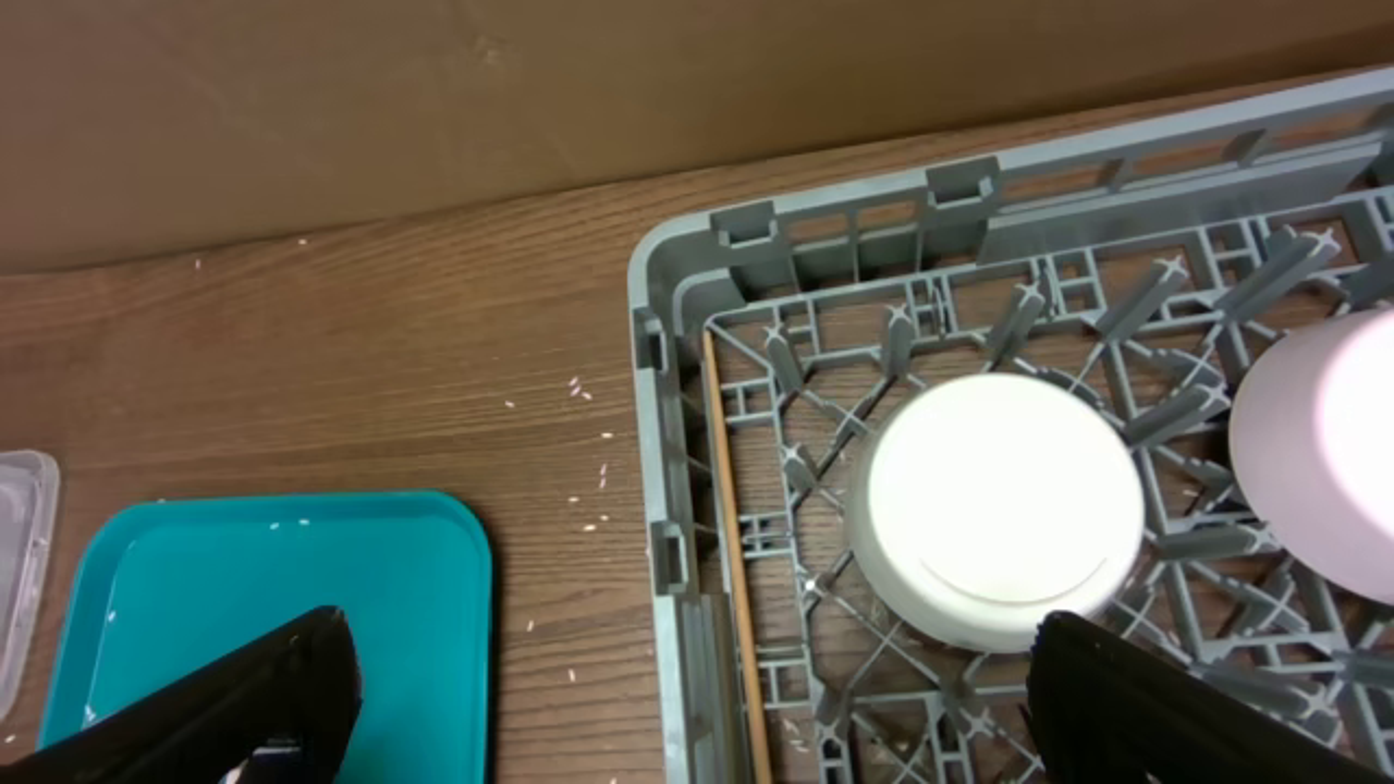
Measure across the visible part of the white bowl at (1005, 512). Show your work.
Actual size: about 10.9 cm
Edge pixels: (867, 578), (1123, 442)
Size in the image = sqrt((1123 - 867)^2 + (578 - 442)^2) = 290 px
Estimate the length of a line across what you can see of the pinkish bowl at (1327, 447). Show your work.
Actual size: about 9.4 cm
Edge pixels: (1311, 325), (1311, 569)
Size in the image = 569 - 325 = 244 px
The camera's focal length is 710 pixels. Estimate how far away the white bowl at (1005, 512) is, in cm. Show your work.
Depth = focal length * actual size / size in the image = 710 * 10.9 / 290 = 26.7 cm
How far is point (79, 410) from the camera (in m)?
0.525
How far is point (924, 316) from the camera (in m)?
0.374
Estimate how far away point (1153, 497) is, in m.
0.325
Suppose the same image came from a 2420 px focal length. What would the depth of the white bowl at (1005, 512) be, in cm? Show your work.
Depth = focal length * actual size / size in the image = 2420 * 10.9 / 290 = 91.0 cm
